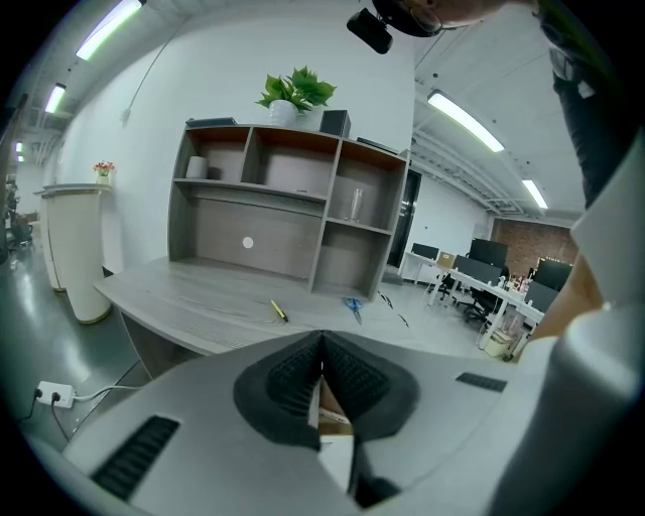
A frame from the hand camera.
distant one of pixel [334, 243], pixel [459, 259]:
pixel [459, 259]
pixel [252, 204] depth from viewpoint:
57.2 cm
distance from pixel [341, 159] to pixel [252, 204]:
40.6 cm
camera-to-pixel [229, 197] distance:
55.7 cm
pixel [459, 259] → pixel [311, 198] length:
263.6 cm
